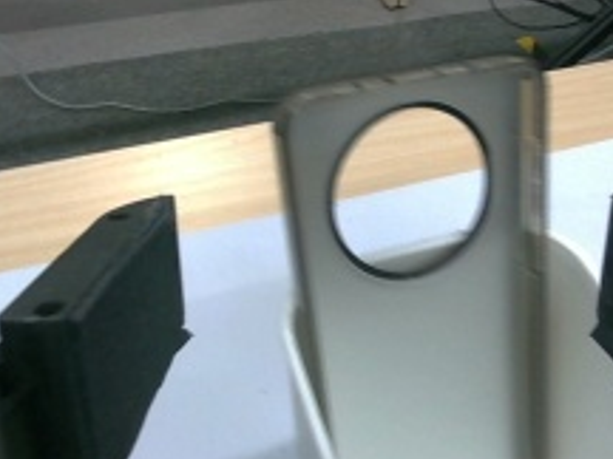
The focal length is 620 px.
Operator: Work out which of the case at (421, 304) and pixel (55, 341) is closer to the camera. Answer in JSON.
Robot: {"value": "pixel (55, 341)"}
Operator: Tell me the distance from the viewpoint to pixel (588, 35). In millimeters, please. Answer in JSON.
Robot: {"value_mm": 1390}
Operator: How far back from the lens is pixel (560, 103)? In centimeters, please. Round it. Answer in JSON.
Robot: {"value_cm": 43}
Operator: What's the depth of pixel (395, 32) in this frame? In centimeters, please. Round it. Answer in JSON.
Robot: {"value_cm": 166}
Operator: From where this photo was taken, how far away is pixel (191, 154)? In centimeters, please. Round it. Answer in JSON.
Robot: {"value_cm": 39}
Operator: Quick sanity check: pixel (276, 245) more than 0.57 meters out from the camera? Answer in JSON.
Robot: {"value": false}
